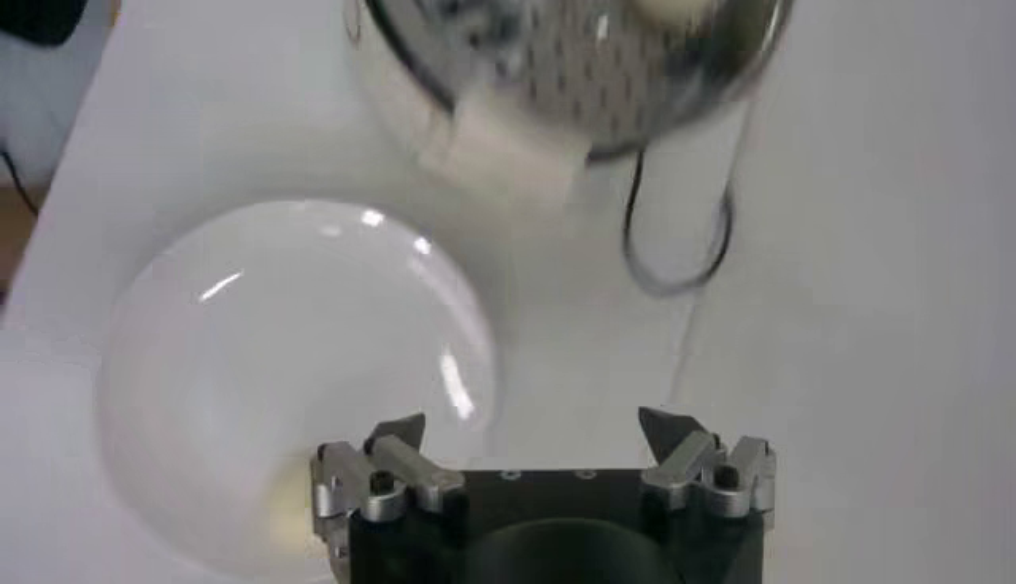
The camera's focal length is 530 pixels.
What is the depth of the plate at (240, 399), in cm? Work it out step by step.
True size ≈ 31.4 cm
Edge pixels: (128, 503), (445, 252)
Size in pixels = √((445 − 128)² + (503 − 252)²) = 404 px
Depth = focal length × true size / size in pixels = 530 × 31.4 / 404 = 41.2 cm
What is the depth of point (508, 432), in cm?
51.6
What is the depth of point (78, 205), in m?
0.390
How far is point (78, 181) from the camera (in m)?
0.390
